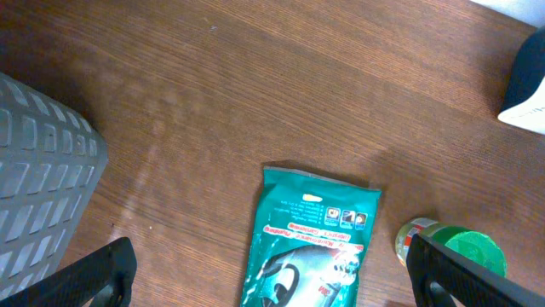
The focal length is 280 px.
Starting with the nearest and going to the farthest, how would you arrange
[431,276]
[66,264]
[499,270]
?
[431,276], [499,270], [66,264]

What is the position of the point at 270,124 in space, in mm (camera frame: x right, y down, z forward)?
(-4, -37, 343)

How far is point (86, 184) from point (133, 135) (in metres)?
0.08

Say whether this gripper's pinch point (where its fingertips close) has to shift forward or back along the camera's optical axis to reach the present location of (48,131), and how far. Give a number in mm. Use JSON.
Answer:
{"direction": "forward", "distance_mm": 109}

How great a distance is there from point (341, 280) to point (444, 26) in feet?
1.16

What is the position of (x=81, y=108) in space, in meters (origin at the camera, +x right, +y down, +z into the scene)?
(-0.234, -0.055, 0.333)

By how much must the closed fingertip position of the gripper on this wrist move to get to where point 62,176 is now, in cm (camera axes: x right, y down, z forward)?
(-18.0, -1.5, 13.9)

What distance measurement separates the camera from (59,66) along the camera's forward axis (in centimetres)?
33.7

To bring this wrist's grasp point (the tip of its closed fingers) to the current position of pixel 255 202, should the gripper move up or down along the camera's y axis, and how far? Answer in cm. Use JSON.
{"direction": "down", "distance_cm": 2.5}

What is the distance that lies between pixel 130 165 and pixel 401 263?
1.148 feet

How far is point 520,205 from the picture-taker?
0.35 m

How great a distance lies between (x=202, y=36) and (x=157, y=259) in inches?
10.94

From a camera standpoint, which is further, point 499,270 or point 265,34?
point 265,34

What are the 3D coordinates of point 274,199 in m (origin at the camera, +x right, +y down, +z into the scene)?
(0.001, 0.053, 0.318)

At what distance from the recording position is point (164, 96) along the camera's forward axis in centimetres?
34.0

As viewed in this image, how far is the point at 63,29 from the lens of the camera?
0.34m

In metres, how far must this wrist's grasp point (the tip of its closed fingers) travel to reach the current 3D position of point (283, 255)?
0.23

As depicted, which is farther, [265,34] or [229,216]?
[265,34]

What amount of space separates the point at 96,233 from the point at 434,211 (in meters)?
0.41

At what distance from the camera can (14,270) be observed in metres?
0.22

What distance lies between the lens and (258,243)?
31.9 centimetres

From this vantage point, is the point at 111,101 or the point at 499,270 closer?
the point at 499,270

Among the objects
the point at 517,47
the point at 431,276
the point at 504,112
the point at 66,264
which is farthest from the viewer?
the point at 517,47

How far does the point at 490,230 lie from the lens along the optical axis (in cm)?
34.4

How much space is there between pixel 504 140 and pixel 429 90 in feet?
0.38

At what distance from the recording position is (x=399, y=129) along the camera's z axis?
13.81 inches

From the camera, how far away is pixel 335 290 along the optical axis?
308 mm
